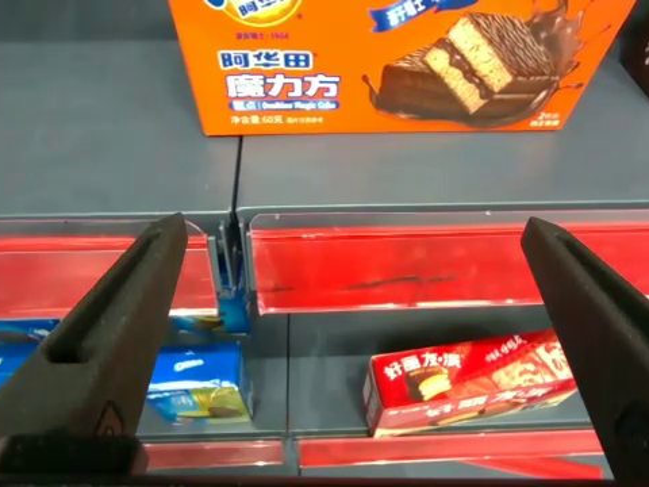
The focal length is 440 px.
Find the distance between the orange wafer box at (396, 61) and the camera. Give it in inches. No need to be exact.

That's 7 in.

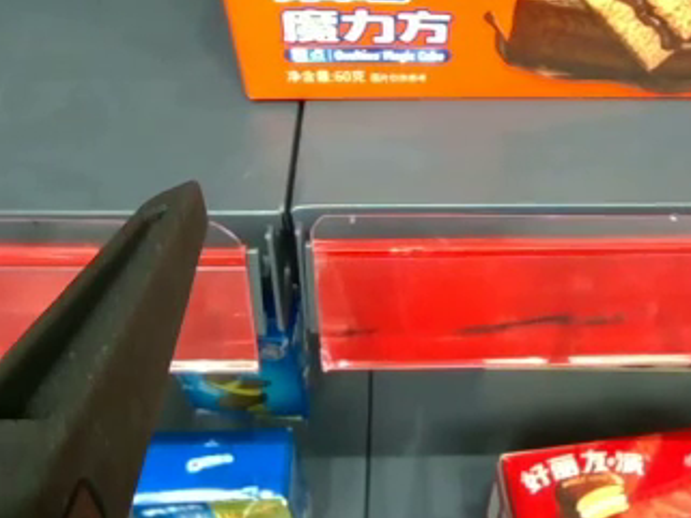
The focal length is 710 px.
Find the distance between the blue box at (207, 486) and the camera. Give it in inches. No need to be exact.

That's 18 in.

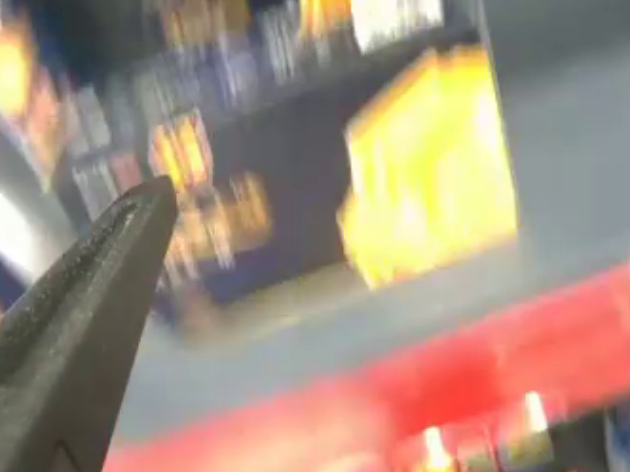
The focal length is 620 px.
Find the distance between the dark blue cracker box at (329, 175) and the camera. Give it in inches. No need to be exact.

That's 9 in.

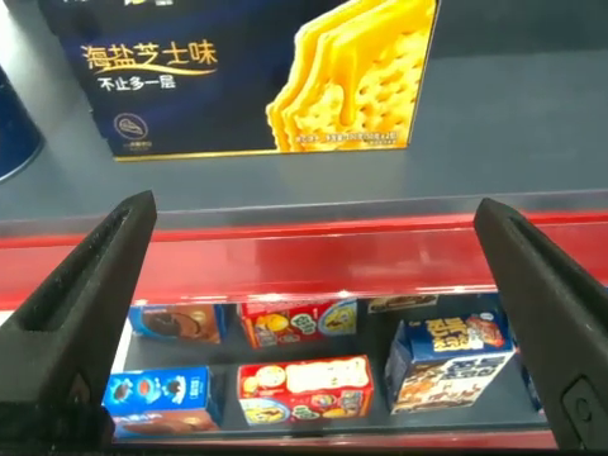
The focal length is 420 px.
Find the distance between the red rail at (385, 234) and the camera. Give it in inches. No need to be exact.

That's 8 in.

